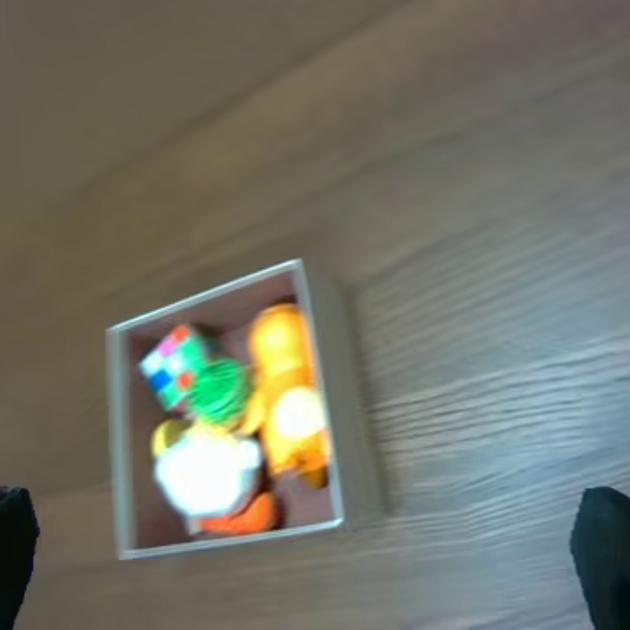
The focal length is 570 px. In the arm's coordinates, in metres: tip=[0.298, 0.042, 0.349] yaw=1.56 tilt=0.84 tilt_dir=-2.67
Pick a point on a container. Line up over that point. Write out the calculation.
Container: pixel (342, 506)
Spot straight below the gripper: (528, 492)
Offset right in the image: about -0.106 m
Offset up in the image: about -0.009 m
Image right, in the arm's axes = (cos(yaw), sin(yaw)) = (cos(1.56), sin(1.56)) = (0.011, 1.000)
Image up, in the arm's axes = (-sin(yaw), cos(yaw)) = (-1.000, 0.011)
Move = offset right * image right + offset up * image up = -0.106 * (0.011, 1.000) + (-0.009) * (-1.000, 0.011) = (0.008, -0.106) m
Goal = tip + move = (0.298, 0.042) + (0.008, -0.106) = (0.306, -0.064) m
Distance to move = sqrt(0.008^2 + (-0.106)^2) = 0.106 m
Lined up before the move (within 0.02 m)? 0.106 >= 0.02, so no
